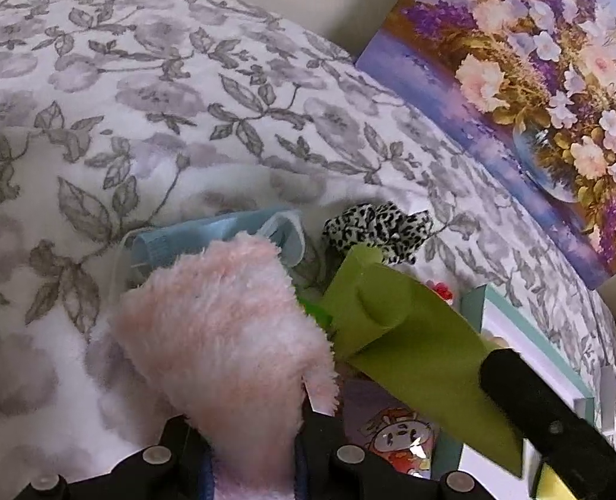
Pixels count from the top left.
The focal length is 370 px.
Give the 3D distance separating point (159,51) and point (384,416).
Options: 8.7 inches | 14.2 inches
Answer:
14.2 inches
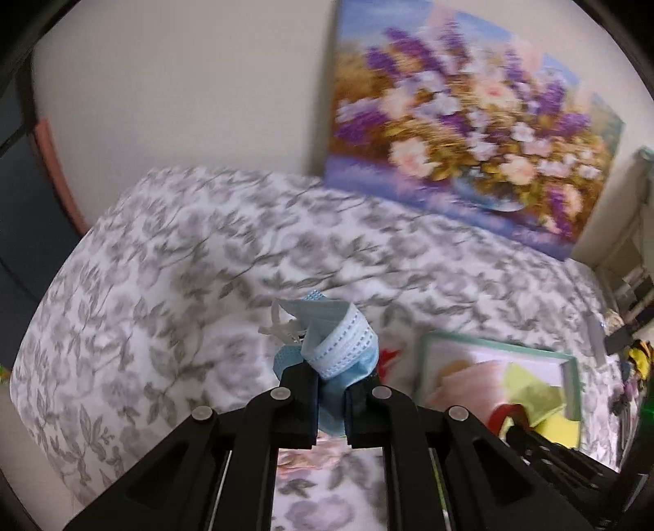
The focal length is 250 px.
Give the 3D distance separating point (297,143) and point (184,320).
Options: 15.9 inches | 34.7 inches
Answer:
15.9 inches
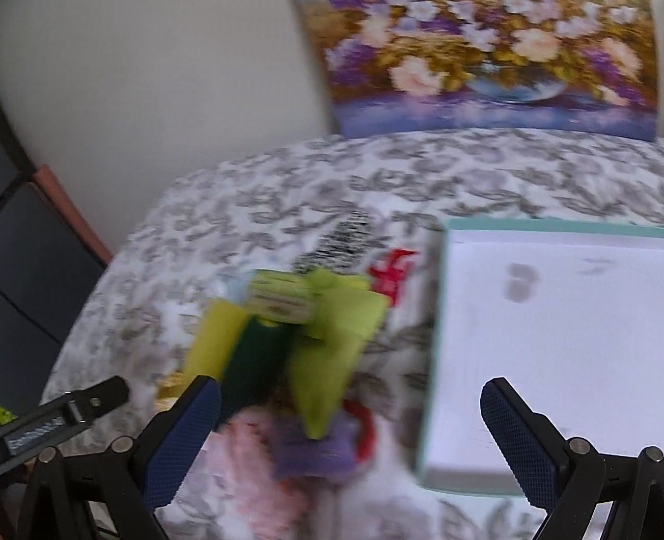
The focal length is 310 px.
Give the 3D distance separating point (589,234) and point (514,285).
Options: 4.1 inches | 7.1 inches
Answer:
4.1 inches
